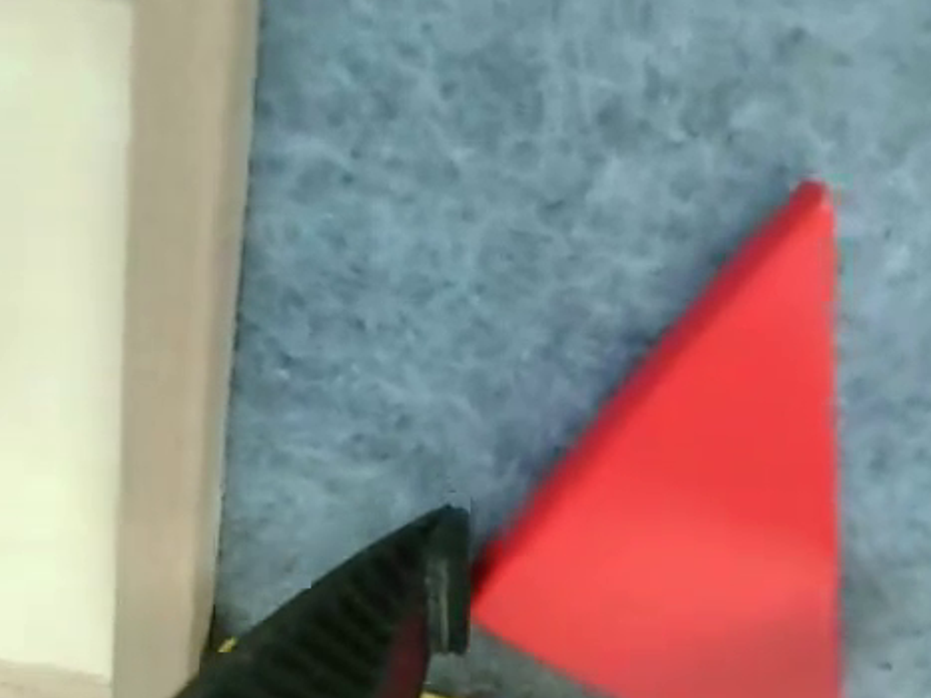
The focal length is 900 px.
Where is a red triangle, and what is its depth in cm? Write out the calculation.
Position in the image: (704, 505)
Edges: (522, 507), (835, 501)
Span in the image = √((835 - 522)² + (507 - 501)²) = 313 px
Physical span ≈ 3.8 cm
Depth = focal length × physical span / span in the image = 900 × 3.8 / 313 = 10.9 cm
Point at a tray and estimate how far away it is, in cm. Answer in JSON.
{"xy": [194, 286], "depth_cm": 10.0}
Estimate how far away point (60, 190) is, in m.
0.103
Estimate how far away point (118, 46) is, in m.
0.097
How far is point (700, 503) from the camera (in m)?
0.108
